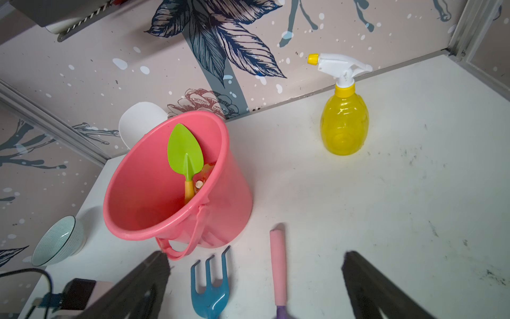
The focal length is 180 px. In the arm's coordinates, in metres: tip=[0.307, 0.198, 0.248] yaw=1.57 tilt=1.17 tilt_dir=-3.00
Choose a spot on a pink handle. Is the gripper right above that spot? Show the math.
Pink handle: at (277, 236)
Where the gripper would land: (306, 296)
Offset right in the picture ≈ -0.034 m
Offset up in the picture ≈ 0.078 m
Picture right, in the arm's axes = (cos(yaw), sin(yaw)) = (cos(1.57), sin(1.57)) = (0.001, 1.000)
Picture up, in the arm's axes = (-sin(yaw), cos(yaw)) = (-1.000, 0.001)
Move = offset right × picture right + offset up × picture up = -0.034 × (0.001, 1.000) + 0.078 × (-1.000, 0.001) = (-0.078, -0.034) m
Target = tip + move = (0.307, 0.198) + (-0.078, -0.034) = (0.229, 0.164) m
Length of the move = √((-0.078)² + (-0.034)²) = 0.085 m
Lined up (within 0.02 m)? 0.085 ≥ 0.02, so no
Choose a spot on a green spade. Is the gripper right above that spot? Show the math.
Green spade: at (185, 151)
Where the gripper would land: (306, 296)
Offset right in the picture ≈ -0.194 m
Offset up in the picture ≈ 0.221 m
Picture right, in the arm's axes = (cos(yaw), sin(yaw)) = (cos(1.57), sin(1.57)) = (0.001, 1.000)
Picture up, in the arm's axes = (-sin(yaw), cos(yaw)) = (-1.000, 0.001)
Move = offset right × picture right + offset up × picture up = -0.194 × (0.001, 1.000) + 0.221 × (-1.000, 0.001) = (-0.221, -0.194) m
Target = tip + move = (0.307, 0.198) + (-0.221, -0.194) = (0.086, 0.004) m
Length of the move = √((-0.221)² + (-0.194)²) = 0.294 m
Lined up (within 0.02 m)? 0.294 ≥ 0.02, so no
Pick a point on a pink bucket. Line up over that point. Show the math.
Pink bucket: at (144, 212)
Where the gripper would land: (306, 296)
Offset right in the picture ≈ -0.240 m
Offset up in the picture ≈ 0.104 m
Picture right, in the arm's axes = (cos(yaw), sin(yaw)) = (cos(1.57), sin(1.57)) = (0.001, 1.000)
Picture up, in the arm's axes = (-sin(yaw), cos(yaw)) = (-1.000, 0.001)
Move = offset right × picture right + offset up × picture up = -0.240 × (0.001, 1.000) + 0.104 × (-1.000, 0.001) = (-0.104, -0.240) m
Target = tip + move = (0.307, 0.198) + (-0.104, -0.240) = (0.203, -0.042) m
Length of the move = √((-0.104)² + (-0.240)²) = 0.262 m
Lined up before the move (within 0.02 m)? 0.262 ≥ 0.02, so no
